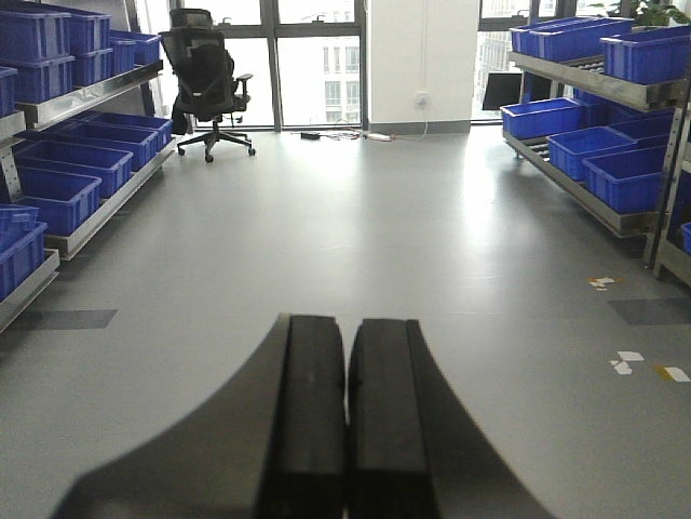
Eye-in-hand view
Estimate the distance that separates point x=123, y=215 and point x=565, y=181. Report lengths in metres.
That's roughly 2.44 metres.

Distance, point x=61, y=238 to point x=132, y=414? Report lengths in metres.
approx 0.99 metres

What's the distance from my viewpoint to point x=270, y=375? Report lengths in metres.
Depth: 0.09 metres.

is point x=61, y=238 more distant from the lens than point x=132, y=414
Yes

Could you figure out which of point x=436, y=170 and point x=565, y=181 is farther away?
Point x=436, y=170, I'd say.

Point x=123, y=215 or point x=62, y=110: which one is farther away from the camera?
point x=123, y=215

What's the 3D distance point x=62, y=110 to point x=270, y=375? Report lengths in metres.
They're about 2.47 metres apart.

